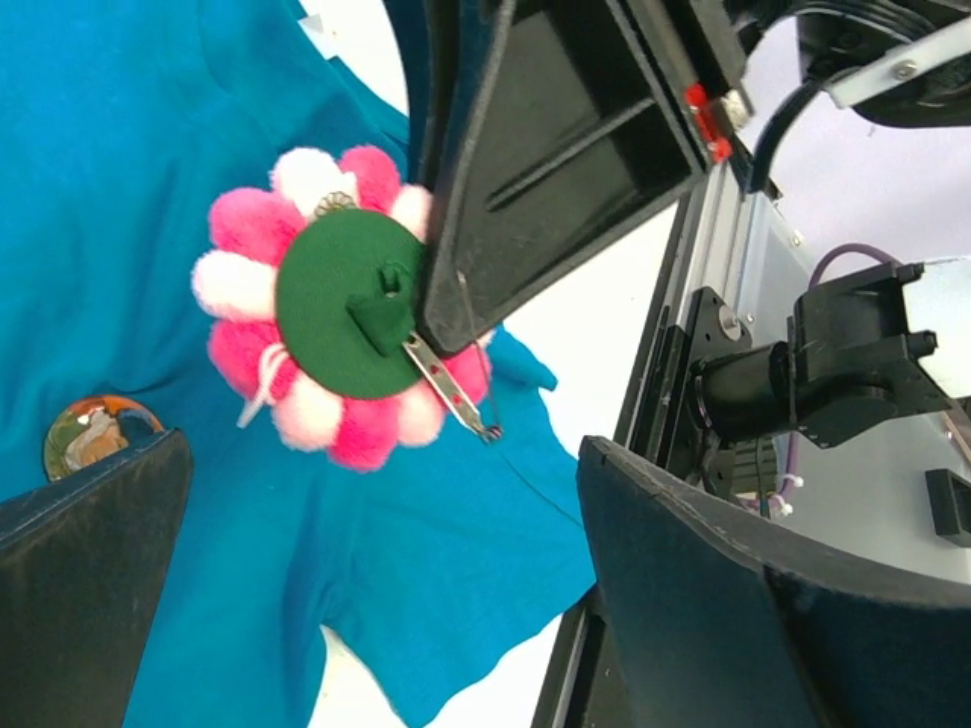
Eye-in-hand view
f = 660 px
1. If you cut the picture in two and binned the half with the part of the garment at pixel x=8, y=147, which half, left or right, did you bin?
left
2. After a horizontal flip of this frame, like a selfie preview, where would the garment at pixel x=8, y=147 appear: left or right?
right
